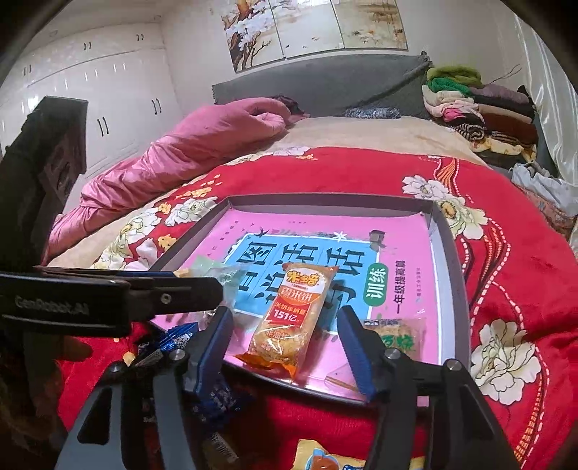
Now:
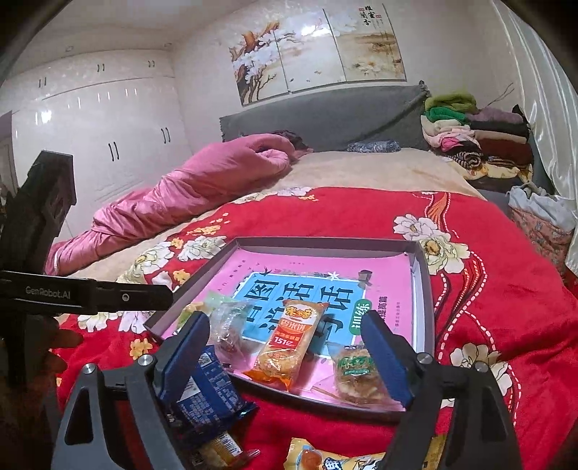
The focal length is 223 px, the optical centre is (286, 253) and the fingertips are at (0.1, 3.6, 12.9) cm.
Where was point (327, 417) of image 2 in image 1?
[343, 414]
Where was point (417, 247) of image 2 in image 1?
[434, 207]
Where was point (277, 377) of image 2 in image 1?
[279, 363]
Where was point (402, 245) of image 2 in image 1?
[417, 204]
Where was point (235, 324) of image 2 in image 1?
[225, 294]
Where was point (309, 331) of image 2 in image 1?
[317, 301]
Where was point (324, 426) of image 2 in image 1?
[340, 425]
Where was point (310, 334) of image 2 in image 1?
[319, 305]
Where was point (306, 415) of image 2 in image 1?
[317, 411]
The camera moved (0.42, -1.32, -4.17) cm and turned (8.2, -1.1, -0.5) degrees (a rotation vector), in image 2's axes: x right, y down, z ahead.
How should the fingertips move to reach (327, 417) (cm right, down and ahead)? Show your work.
Same point in image 1: (343, 414)
Lens distortion: too large to triangulate
Estimated depth ≈ 12.5 cm
Right of the camera ≈ 2.9 cm
Down from the camera ≈ 11.8 cm
Offset = (right, down, depth) − fingertips = (2.9, 11.8, 12.5) − (0.1, 3.6, 12.9) = (2.8, 8.2, -0.4) cm
Between the fingers? no
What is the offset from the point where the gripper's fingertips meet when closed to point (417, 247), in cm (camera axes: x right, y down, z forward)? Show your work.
Same point in image 1: (434, 207)
Lens distortion: too large to triangulate
Estimated depth ≈ 25.3 cm
Right of the camera ≈ 17.0 cm
Down from the camera ≈ -0.7 cm
Offset = (right, down, depth) − fingertips = (17.0, -0.7, 25.3) − (0.1, 3.6, 12.9) = (16.9, -4.3, 12.4) cm
Between the fingers? no
